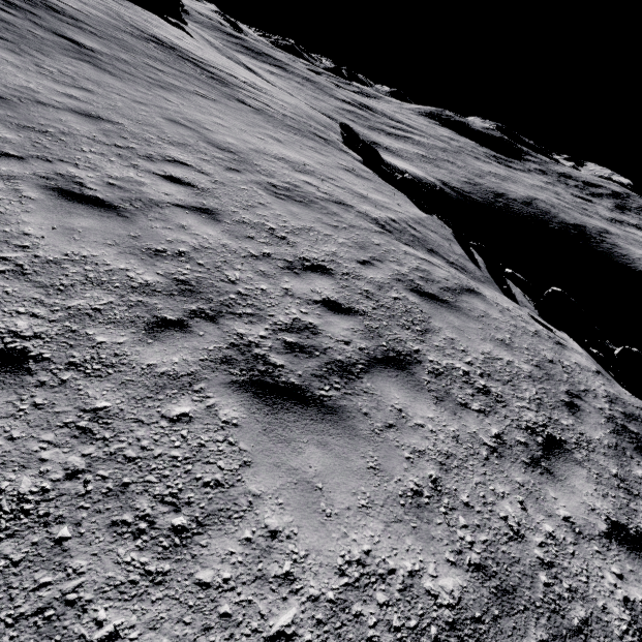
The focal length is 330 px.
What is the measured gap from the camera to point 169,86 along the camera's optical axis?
40.4 ft

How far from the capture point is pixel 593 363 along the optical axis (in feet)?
24.8

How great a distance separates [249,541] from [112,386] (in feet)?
5.35

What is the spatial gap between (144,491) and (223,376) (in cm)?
117

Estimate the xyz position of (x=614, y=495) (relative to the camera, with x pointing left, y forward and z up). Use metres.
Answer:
(-3.43, 3.86, -2.04)

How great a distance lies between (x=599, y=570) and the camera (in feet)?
9.87

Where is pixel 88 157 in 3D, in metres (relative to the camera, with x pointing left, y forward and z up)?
(4.01, 5.73, 2.82)

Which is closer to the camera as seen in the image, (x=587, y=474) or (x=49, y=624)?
(x=49, y=624)

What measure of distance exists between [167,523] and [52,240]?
3.49m

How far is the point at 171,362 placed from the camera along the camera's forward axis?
3093 mm

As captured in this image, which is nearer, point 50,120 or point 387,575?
point 387,575

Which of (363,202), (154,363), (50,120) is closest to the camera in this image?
(154,363)

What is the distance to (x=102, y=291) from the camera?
11.4 ft

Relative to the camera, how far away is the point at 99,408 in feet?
8.31

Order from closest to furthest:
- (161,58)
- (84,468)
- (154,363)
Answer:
1. (84,468)
2. (154,363)
3. (161,58)

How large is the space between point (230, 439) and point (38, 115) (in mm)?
7567

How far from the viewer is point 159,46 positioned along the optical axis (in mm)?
18026

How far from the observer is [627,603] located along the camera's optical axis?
2.85m

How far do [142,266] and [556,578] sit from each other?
5.19m

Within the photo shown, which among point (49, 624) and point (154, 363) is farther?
point (154, 363)

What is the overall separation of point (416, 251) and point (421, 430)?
577cm

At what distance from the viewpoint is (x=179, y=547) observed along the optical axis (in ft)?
6.75

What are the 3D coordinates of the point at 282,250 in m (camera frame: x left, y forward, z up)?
(0.65, 5.63, 1.19)
